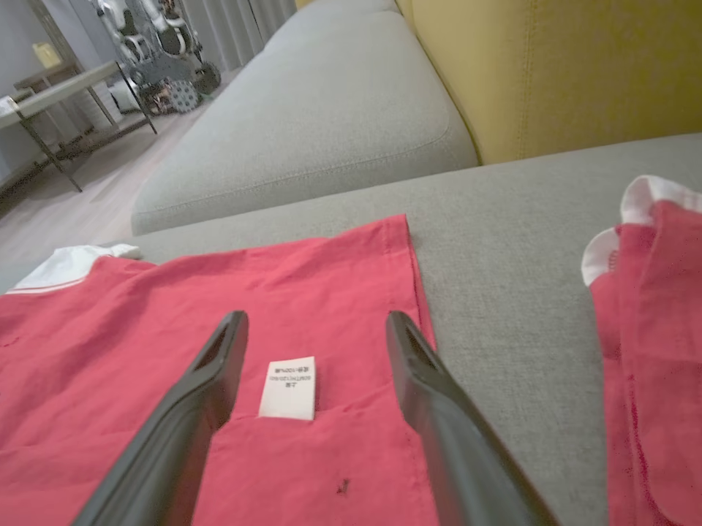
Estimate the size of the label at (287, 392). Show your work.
Actual size ~ 2.9 cm
Opposite edges: (286, 418), (289, 359)
Apparent size = sqrt((289 - 286)**2 + (418 - 359)**2) = 59 px
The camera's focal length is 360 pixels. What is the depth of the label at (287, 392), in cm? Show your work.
Depth = focal length * actual size / apparent size = 360 * 2.9 / 59 = 17.7 cm
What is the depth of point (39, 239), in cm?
160.8
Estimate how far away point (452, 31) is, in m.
0.56
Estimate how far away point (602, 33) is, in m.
0.31
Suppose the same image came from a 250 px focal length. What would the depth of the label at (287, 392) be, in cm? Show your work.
Depth = focal length * actual size / apparent size = 250 * 2.9 / 59 = 12.3 cm
